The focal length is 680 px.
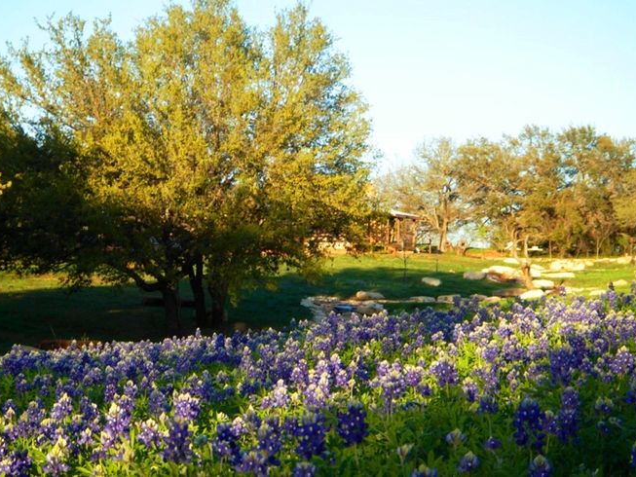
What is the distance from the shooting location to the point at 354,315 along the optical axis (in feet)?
44.1

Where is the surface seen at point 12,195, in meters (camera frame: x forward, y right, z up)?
(21.72, -9.78, 1.39)

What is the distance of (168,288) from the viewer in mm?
24052

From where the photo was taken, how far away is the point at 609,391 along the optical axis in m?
6.56

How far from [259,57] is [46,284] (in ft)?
59.4

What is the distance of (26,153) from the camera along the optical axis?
76.0 feet

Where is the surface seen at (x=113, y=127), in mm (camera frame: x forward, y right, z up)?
(22825, -6868, 3744)

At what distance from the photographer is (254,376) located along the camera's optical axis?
8.27 meters

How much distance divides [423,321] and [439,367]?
226 inches

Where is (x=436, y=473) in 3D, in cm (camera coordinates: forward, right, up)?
(380, 66, -131)

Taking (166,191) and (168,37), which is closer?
(166,191)

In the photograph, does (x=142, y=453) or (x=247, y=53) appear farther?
(x=247, y=53)

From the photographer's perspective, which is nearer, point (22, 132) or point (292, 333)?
point (292, 333)

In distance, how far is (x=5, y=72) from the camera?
83.6 ft

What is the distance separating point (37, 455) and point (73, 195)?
17.3 meters

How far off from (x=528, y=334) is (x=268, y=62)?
17621 mm

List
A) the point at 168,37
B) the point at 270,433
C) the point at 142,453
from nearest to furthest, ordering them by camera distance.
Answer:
1. the point at 270,433
2. the point at 142,453
3. the point at 168,37

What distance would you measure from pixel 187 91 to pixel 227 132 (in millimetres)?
2117

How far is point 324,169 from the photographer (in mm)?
26439

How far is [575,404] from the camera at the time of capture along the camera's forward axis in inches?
221

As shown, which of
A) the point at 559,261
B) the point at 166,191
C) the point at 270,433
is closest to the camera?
the point at 270,433

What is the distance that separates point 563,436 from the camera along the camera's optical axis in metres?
5.09

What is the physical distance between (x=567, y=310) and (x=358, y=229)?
550 inches
